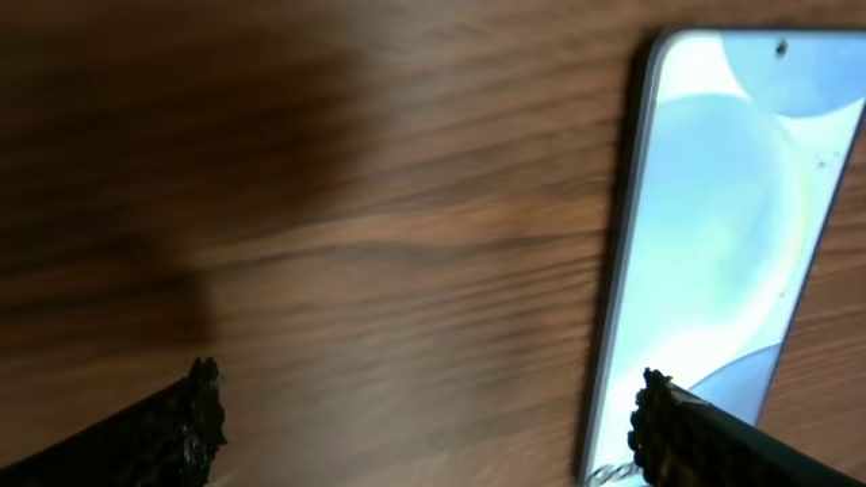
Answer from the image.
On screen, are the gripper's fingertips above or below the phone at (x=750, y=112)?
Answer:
The gripper's fingertips appear below the phone at (x=750, y=112) in the photo.
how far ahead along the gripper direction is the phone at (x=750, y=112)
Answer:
About 4.9 cm along the axis.
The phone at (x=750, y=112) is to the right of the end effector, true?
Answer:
Yes
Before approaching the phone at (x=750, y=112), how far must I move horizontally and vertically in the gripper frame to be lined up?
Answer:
Move the gripper 8.5 cm right and 5.3 cm up.
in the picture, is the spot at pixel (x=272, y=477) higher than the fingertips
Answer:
No.
